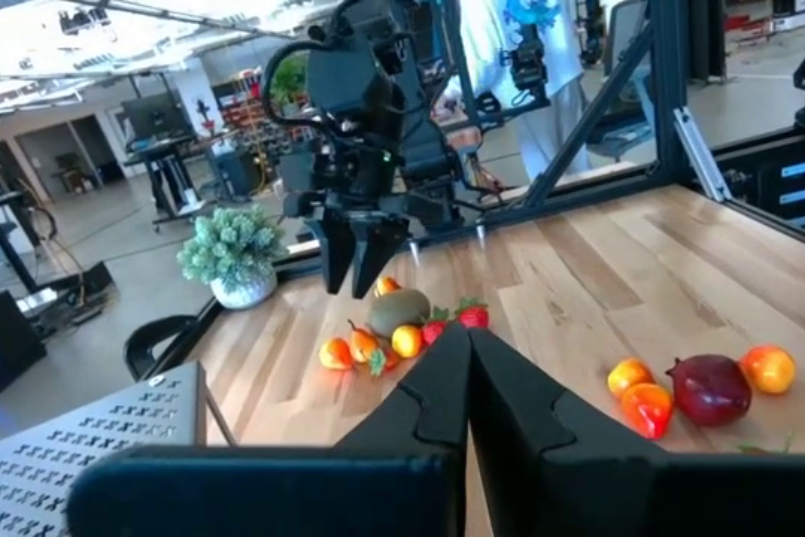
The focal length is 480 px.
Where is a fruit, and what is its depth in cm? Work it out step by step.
Pixel: (711, 388)
Edges: (701, 355), (721, 424)
Apparent span = √((721 - 701)² + (424 - 355)²) = 72 px
True span ≈ 4.5 cm
Distance from the camera = focal length × true span / apparent span = 480 × 4.5 / 72 = 30.0 cm
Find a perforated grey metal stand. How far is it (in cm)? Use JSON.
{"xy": [6, 484], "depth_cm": 23.7}
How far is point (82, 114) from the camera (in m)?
4.651
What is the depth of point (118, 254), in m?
5.145
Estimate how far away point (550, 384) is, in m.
0.077
